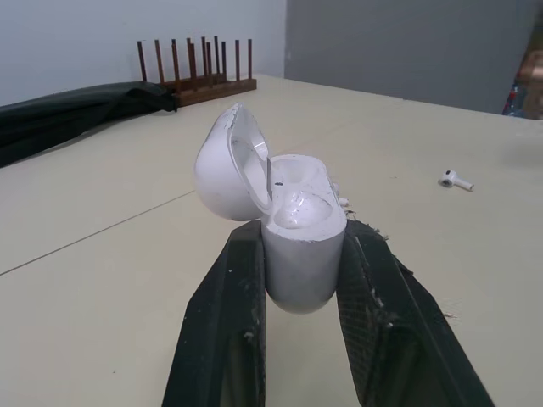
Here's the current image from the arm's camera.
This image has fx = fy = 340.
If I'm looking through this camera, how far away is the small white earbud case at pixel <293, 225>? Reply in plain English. 7.9 centimetres, roughly.
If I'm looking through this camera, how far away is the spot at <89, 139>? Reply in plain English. 44.7 centimetres, roughly.
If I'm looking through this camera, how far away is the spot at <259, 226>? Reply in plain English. 8.4 centimetres, roughly.
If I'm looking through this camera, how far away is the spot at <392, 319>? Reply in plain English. 6.0 centimetres, roughly.
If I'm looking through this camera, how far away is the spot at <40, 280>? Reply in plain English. 20.6 centimetres, roughly.
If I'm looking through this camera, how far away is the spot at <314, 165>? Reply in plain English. 10.5 centimetres, roughly.
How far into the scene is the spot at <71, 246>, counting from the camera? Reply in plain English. The camera is 23.7 centimetres from the spot at <71, 246>.
